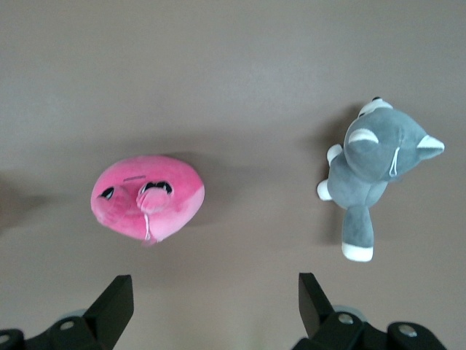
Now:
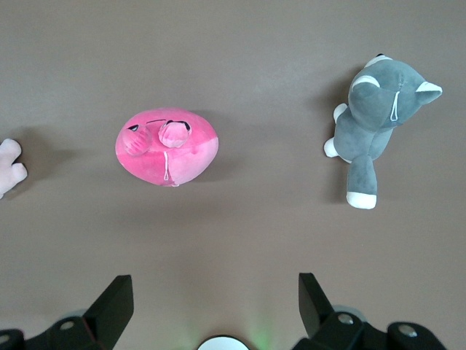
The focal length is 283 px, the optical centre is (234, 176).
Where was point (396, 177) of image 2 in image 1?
[391, 217]
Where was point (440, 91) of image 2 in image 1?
[442, 148]
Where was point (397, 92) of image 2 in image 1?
[397, 149]
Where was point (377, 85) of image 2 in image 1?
[376, 141]
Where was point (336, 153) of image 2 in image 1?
[330, 197]
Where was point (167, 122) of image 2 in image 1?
[146, 186]
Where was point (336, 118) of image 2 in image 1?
[329, 160]
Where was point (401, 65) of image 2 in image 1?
[401, 118]
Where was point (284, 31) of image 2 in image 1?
[273, 68]
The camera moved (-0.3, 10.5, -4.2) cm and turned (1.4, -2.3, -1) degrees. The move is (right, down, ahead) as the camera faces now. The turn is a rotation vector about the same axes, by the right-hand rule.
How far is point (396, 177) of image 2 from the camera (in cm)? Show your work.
In image 1: (391, 217)
Lens distortion: small
With the camera's turn undone = (391, 217) rotated by (-1.4, 2.3, 1) degrees = (406, 228)
Disparity in y = 228 - 177 = 51 px
Pixels from centre = 228 - 176 = 52 px
Depth = (focal length * move down - pixels from centre * move ahead) / disparity = (283 * 10.5 - 52 * (-4.2)) / 51 = (2971.5 - (-218.4)) / 51 = 3189.9 / 51 = 62.5 cm
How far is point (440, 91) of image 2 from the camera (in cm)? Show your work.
In image 1: (442, 148)
Lens distortion: small
With the camera's turn undone = (442, 148) rotated by (-1.4, 2.3, 1) degrees = (460, 158)
Disparity in y = 158 - 91 = 67 px
Pixels from centre = 158 - 176 = -18 px
Depth = (focal length * move down - pixels from centre * move ahead) / disparity = (283 * 10.5 - (-18) * (-4.2)) / 67 = (2971.5 - 75.6) / 67 = 2895.9 / 67 = 43.2 cm
